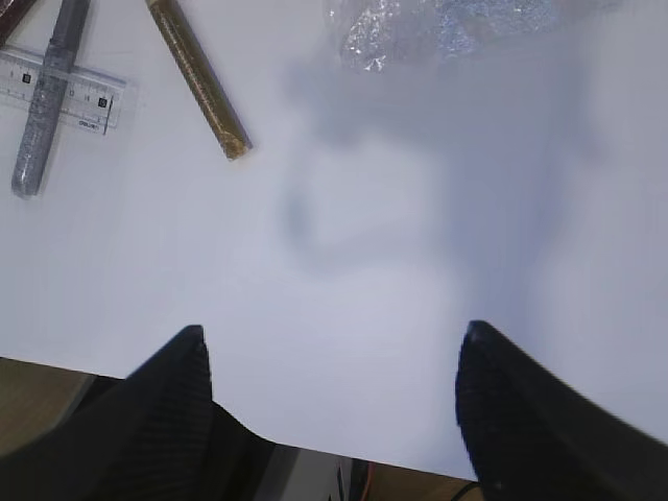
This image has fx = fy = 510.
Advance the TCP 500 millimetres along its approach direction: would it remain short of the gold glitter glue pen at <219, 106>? no
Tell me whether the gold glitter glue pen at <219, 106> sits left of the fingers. yes
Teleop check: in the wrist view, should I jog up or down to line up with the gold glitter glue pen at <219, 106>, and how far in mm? up by 14
